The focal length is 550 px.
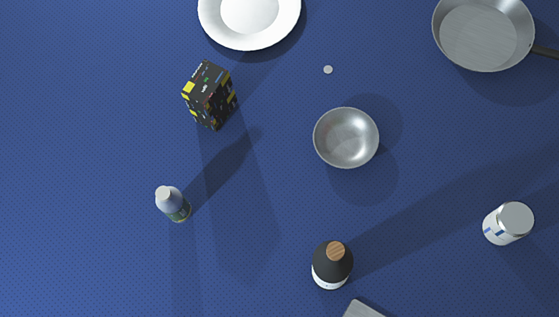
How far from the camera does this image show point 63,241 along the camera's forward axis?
124.8cm

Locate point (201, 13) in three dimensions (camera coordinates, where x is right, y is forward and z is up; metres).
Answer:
(-0.197, 1.400, 0.366)

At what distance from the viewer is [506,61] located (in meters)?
1.32

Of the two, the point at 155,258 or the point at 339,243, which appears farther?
the point at 155,258

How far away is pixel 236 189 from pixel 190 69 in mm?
335

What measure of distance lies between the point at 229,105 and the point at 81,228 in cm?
43.5

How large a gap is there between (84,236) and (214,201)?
0.30 meters

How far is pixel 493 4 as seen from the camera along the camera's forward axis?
137.4 cm

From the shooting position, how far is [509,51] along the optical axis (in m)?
1.34

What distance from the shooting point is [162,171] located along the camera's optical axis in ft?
4.23

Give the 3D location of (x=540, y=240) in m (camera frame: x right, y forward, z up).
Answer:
(0.562, 1.194, -0.175)

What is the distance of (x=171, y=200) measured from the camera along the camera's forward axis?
1.13 m

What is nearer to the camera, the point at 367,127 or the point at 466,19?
the point at 367,127

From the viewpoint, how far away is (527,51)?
4.235 feet

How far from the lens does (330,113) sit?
4.193 ft

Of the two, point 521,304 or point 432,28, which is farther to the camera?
point 432,28

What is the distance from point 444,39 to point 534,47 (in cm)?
20.4
